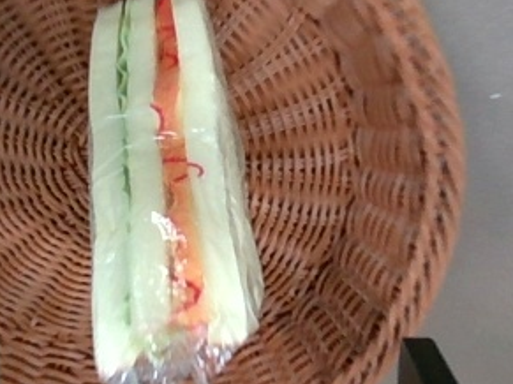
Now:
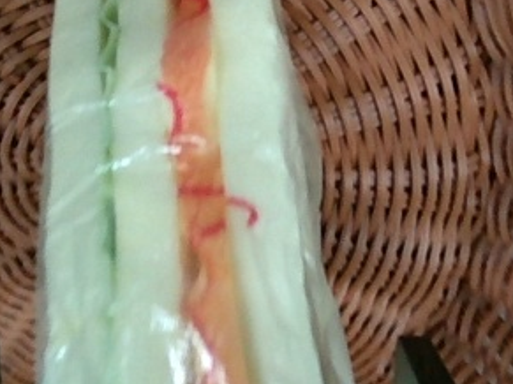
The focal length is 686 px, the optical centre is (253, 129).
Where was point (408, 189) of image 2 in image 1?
[303, 170]
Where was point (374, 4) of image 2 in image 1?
[278, 56]
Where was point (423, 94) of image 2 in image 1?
[310, 111]
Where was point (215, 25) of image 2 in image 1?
[182, 73]
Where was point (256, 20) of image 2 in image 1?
[204, 70]
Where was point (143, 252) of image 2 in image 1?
[145, 190]
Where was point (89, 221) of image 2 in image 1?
[115, 175]
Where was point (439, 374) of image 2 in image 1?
on the gripper
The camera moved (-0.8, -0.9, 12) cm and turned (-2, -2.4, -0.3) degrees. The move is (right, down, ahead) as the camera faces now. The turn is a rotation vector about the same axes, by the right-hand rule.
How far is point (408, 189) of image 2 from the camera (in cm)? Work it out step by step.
In image 1: (303, 170)
Lens distortion: small
With the camera's turn undone = (303, 170) rotated by (2, 2.4, 0.3) degrees = (332, 146)
Disparity in x = 332 - 408 = -76 px
Pixels from centre = 332 - 253 = 79 px
Depth = (focal length * move right - pixels from centre * move ahead) / disparity = (686 * (-0.8) - 79 * 12) / (-76) = (-548.8 - 948) / (-76) = -1496.8 / (-76) = 19.7 cm
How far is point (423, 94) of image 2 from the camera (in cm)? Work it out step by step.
In image 1: (310, 111)
Lens distortion: small
With the camera's turn undone = (310, 111) rotated by (2, 2.4, 0.3) degrees = (339, 87)
Disparity in x = 339 - 423 = -84 px
Pixels from centre = 339 - 253 = 86 px
Depth = (focal length * move right - pixels from centre * move ahead) / disparity = (686 * (-0.8) - 86 * 12) / (-84) = (-548.8 - 1032) / (-84) = -1580.8 / (-84) = 18.8 cm
